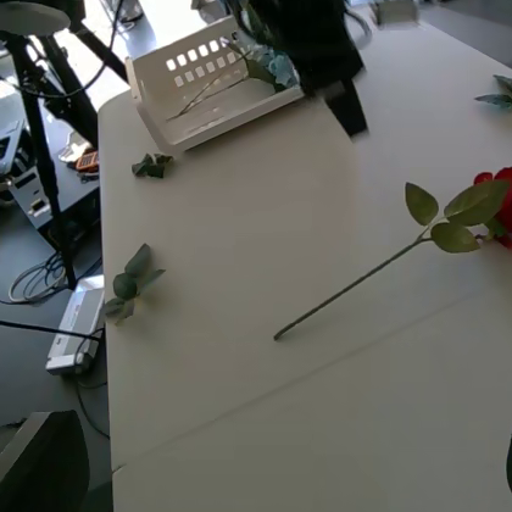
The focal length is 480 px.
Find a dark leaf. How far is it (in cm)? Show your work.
Position in the image: (421, 206)
Edges: (405, 189), (433, 217)
Apparent size = √((433 − 405)² + (217 − 189)²) = 40 px
Actual size ≈ 4.7 cm
Distance = focal length × actual size ÷ apparent size = 480 × 4.7 ÷ 40 = 56.4 cm
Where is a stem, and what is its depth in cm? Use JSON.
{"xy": [419, 239], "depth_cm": 57.1}
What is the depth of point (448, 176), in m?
0.654
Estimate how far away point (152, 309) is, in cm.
62.7
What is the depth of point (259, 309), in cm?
58.0
